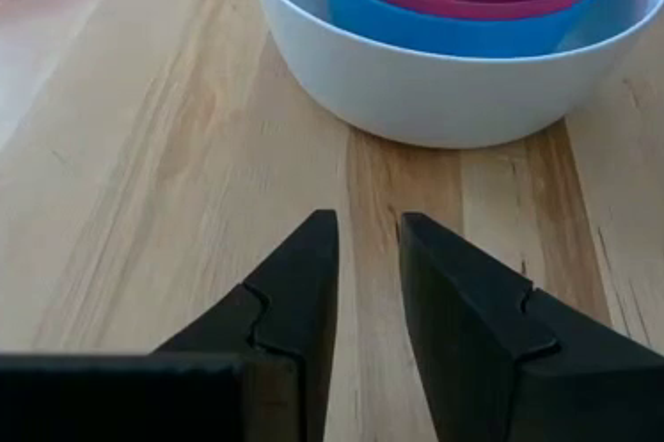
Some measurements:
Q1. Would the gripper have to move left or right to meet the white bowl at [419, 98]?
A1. Right

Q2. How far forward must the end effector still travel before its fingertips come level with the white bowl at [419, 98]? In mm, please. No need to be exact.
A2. About 88 millimetres

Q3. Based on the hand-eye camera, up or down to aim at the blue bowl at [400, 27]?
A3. Up

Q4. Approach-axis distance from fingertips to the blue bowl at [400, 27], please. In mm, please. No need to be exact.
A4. About 105 millimetres

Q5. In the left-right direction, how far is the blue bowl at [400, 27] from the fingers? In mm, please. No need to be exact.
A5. Right 17 millimetres

